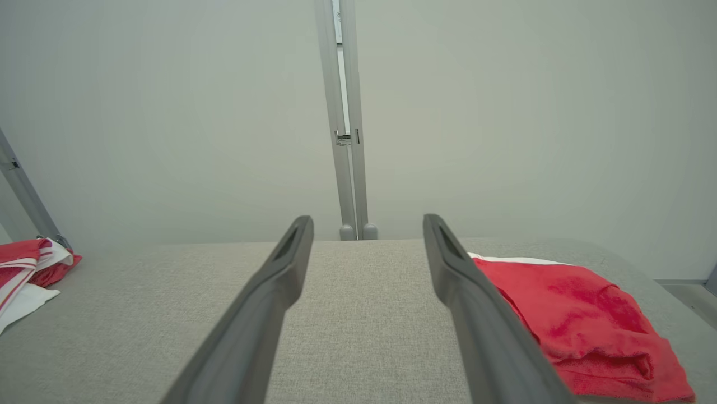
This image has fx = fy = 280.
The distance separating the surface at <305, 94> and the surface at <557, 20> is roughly 0.540 m.
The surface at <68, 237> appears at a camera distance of 0.873 m.
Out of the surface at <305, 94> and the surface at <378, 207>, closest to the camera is the surface at <305, 94>.
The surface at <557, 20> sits 0.524 m from the camera.
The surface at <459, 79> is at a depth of 0.593 m.
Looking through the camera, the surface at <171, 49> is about 0.612 m away.
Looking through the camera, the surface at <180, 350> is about 0.286 m away.
